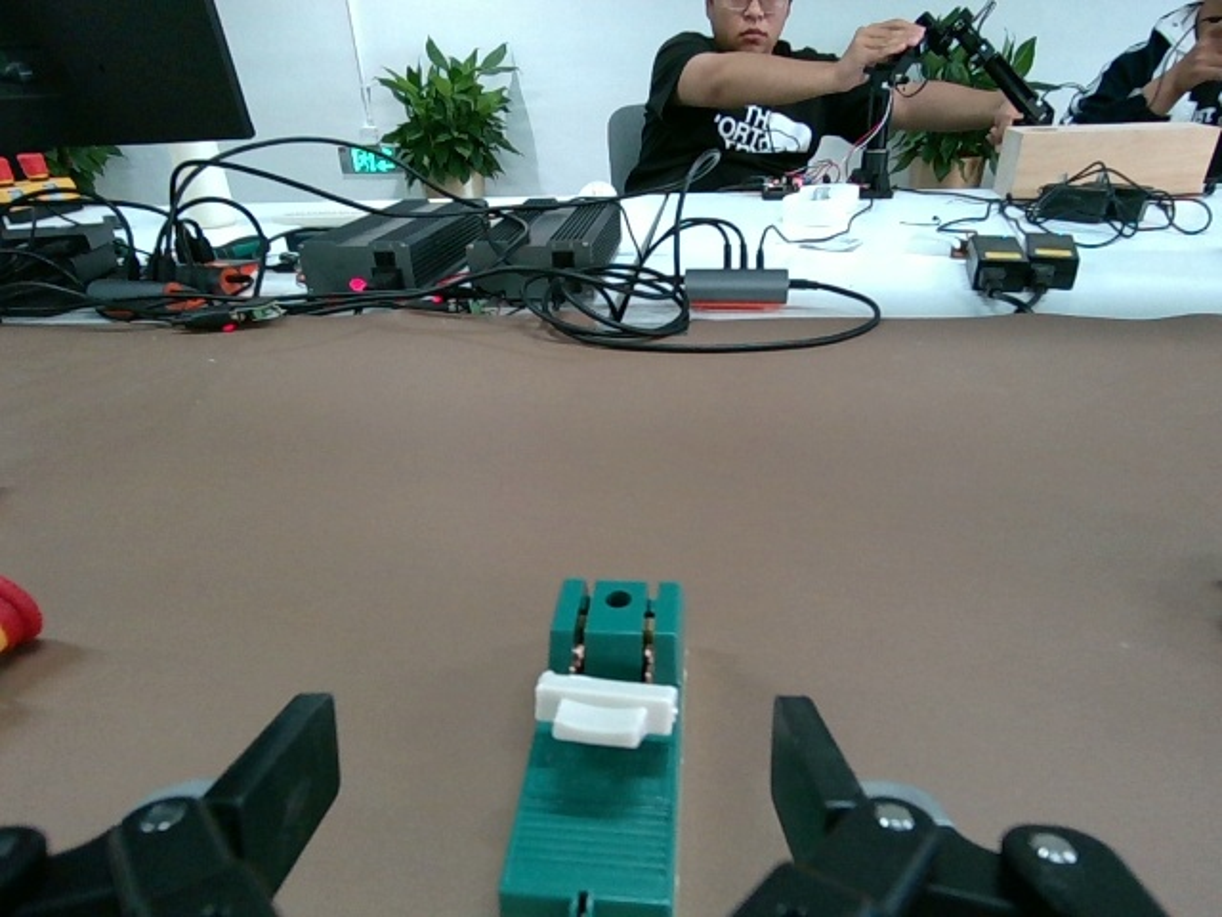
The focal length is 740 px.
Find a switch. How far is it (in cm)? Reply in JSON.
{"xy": [598, 772], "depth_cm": 20.5}
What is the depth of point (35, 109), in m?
0.78
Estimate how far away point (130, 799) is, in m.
0.24
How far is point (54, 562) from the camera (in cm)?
36.1
